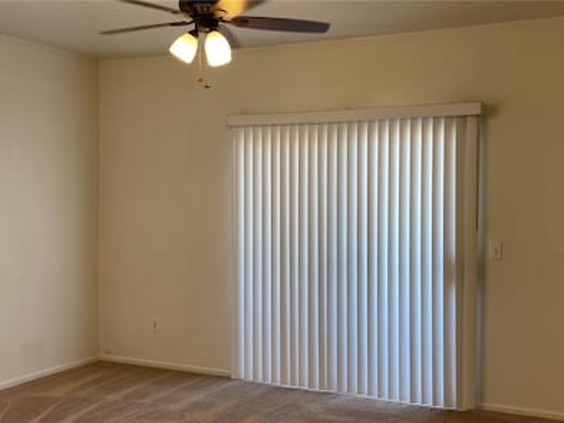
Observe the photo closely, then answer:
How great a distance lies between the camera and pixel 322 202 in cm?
464

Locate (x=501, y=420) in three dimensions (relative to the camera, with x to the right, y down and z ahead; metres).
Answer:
(1.35, 1.29, 4.04)

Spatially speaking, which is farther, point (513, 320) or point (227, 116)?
point (227, 116)

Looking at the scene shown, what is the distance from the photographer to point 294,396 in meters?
4.57

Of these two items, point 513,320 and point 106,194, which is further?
point 106,194

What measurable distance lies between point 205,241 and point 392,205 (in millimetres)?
1553

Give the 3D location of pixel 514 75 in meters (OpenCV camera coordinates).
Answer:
(1.46, -0.86, 4.12)

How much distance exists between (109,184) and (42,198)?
637mm

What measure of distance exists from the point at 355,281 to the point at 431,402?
3.06ft

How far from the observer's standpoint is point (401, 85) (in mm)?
4452

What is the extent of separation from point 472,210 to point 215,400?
83.2 inches

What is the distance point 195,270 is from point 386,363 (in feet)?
5.48

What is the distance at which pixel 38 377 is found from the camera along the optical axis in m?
5.01

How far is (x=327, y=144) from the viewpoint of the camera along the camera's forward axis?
15.1 feet

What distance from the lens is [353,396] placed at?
4558 mm

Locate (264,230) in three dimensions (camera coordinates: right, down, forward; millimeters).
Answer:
(-124, 136, 4864)

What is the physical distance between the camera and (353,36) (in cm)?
454

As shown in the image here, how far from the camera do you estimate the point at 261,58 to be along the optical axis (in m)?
4.91

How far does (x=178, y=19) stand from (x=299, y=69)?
1.02 meters

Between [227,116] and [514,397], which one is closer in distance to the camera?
[514,397]

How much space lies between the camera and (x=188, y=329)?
5268mm
